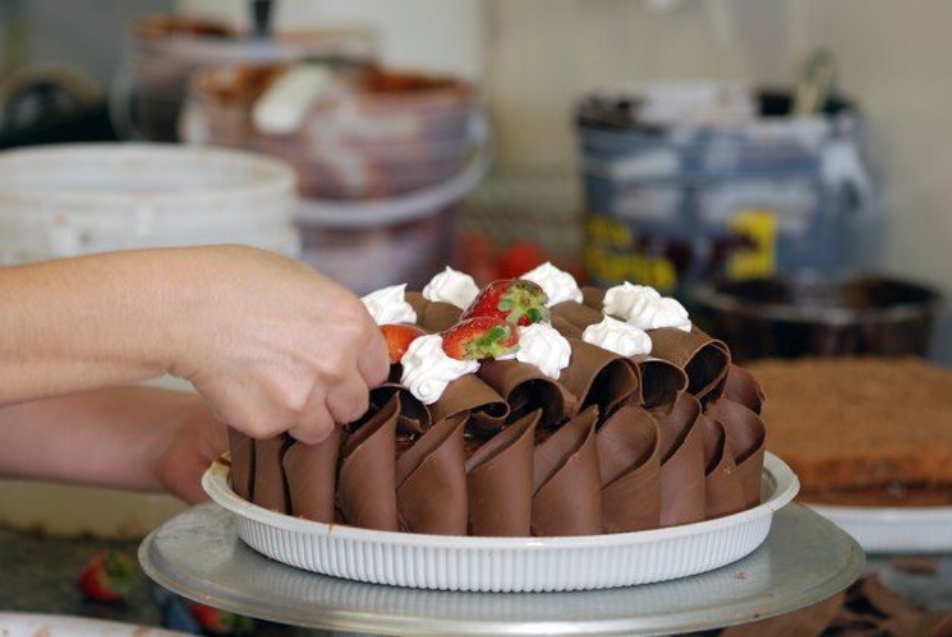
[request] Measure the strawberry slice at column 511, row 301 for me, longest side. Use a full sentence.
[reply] The actual length of the strawberry slice at column 511, row 301 is close to 0.04 m.
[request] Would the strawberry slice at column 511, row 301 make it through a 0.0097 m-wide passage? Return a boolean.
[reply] False
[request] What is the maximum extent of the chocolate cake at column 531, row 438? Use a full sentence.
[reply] Measured end to end, the chocolate cake at column 531, row 438 is approximately 0.28 m.
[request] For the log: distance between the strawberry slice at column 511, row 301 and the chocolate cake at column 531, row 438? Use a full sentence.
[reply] As the crow flies, the strawberry slice at column 511, row 301 to the chocolate cake at column 531, row 438 is 0.10 m.
